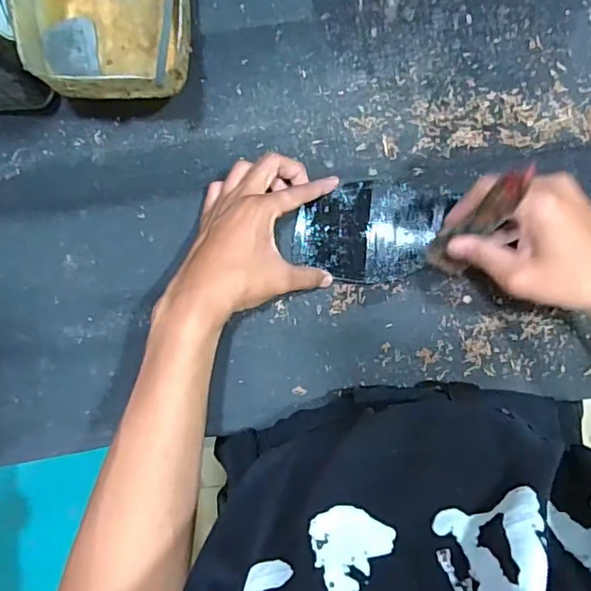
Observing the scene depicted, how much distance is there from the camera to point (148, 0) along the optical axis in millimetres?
467

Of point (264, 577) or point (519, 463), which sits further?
point (519, 463)

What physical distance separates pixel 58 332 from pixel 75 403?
0.07m

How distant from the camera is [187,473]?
381 millimetres

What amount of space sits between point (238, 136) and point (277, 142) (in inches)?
1.48

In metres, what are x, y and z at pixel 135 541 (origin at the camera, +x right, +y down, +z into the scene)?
(-0.102, 0.159, 0.352)

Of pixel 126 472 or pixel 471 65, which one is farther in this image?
pixel 471 65

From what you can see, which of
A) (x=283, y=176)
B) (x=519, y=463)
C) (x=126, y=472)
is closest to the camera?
(x=519, y=463)

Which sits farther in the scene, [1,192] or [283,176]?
[1,192]

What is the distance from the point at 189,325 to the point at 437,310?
8.80 inches

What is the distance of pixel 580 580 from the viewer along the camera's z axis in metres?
0.22

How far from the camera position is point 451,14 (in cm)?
47.4

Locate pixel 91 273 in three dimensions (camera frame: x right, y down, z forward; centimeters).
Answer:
(-18.1, -1.9, 49.3)

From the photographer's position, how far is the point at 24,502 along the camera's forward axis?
2.607 feet

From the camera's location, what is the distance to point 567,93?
0.49 metres

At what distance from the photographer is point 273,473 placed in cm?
35.9

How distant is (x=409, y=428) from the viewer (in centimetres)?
34.9

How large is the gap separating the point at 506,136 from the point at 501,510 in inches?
13.74

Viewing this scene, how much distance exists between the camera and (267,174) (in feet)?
1.46

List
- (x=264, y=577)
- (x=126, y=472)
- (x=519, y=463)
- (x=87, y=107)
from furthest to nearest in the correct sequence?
1. (x=87, y=107)
2. (x=126, y=472)
3. (x=519, y=463)
4. (x=264, y=577)

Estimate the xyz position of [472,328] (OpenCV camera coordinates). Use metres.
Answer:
(0.162, 0.030, 0.480)

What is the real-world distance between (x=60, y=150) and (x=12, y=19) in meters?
0.13

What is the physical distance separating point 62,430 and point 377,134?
1.291 feet
